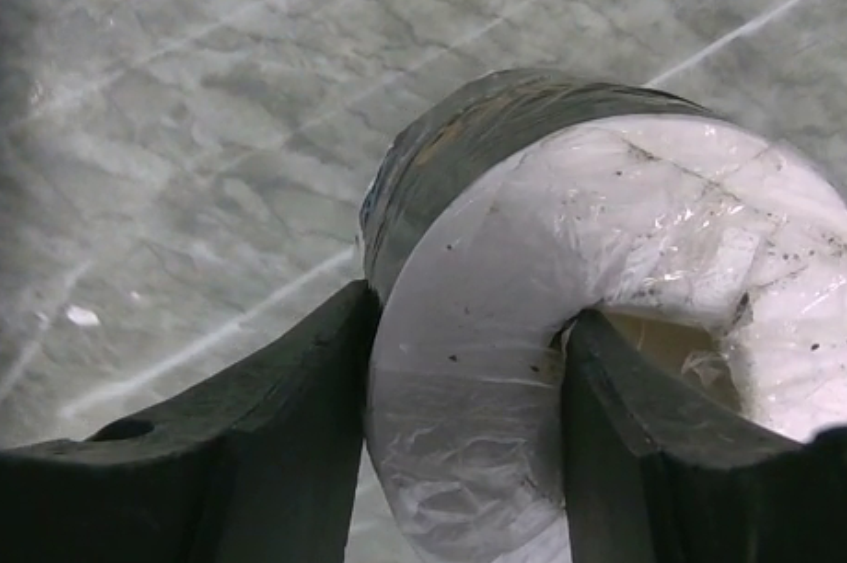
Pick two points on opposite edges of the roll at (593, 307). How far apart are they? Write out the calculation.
Real size: about 8.8 cm
Edges: (370, 455), (809, 164)
Apparent size = sqrt((809 - 370)^2 + (455 - 164)^2) = 527 px
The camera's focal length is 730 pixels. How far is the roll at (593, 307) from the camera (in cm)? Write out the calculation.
Distance = focal length * real size / apparent size = 730 * 8.8 / 527 = 12.2 cm
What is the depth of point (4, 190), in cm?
19.0
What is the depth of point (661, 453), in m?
0.07
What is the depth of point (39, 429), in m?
0.21
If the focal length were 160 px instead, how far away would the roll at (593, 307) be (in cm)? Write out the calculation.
Distance = focal length * real size / apparent size = 160 * 8.8 / 527 = 2.7 cm
